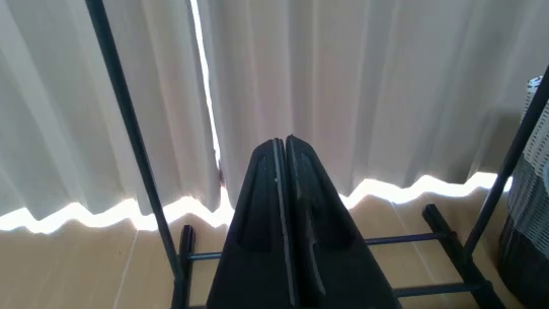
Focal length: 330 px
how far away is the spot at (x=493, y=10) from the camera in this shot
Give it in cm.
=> 82.7 centimetres.
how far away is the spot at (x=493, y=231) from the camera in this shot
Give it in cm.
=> 93.8 centimetres.
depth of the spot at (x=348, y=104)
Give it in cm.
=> 90.5 centimetres.
